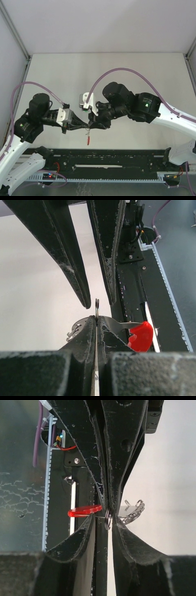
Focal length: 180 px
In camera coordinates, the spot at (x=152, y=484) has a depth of 43 cm.
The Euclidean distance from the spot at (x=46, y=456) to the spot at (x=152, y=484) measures 28 cm.
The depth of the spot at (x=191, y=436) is 44 cm.
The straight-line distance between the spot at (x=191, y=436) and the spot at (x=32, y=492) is 43 cm.
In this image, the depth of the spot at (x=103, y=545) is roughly 43 cm.
